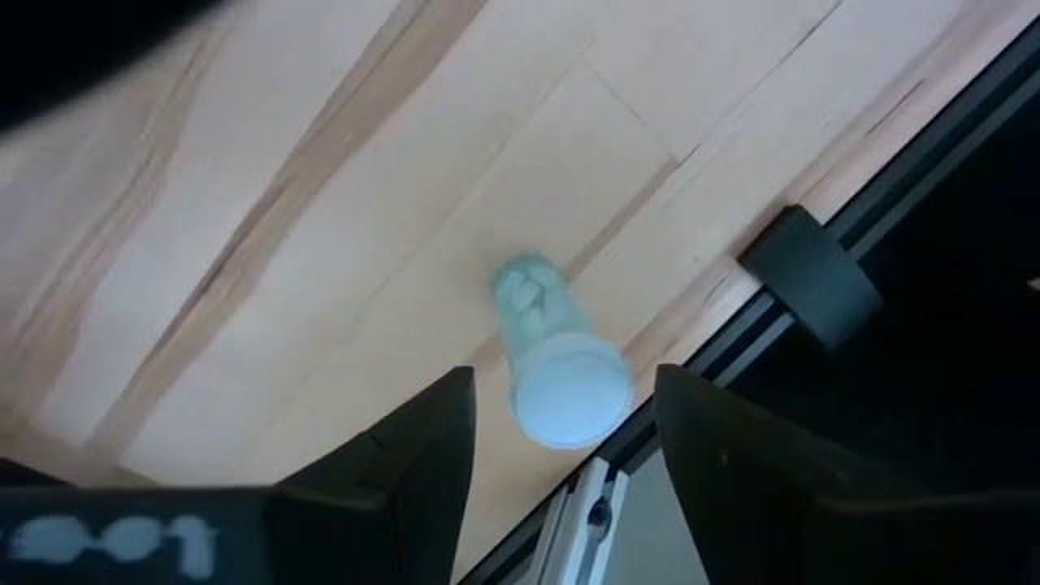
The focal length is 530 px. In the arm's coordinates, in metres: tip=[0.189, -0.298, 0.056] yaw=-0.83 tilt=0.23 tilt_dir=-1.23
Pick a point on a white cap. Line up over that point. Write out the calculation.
White cap: pixel (572, 379)
Going straight down, the gripper lands at: (552, 349)
Offset right in the image ≈ 0.004 m
Offset up in the image ≈ -0.005 m
Image right, in the arm's axes = (cos(yaw), sin(yaw)) = (cos(-0.83), sin(-0.83)) = (0.675, -0.738)
Image up, in the arm's axes = (-sin(yaw), cos(yaw)) = (0.738, 0.675)
Move = offset right × image right + offset up × image up = 0.004 × (0.675, -0.738) + (-0.005) × (0.738, 0.675) = (-0.001, -0.006) m
New position = tip + move = (0.189, -0.298) + (-0.001, -0.006) = (0.188, -0.304) m
Distance to move = √((-0.001)² + (-0.006)²) = 0.006 m
Lined up to begin with (within 0.02 m)? 0.006 < 0.02, so yes
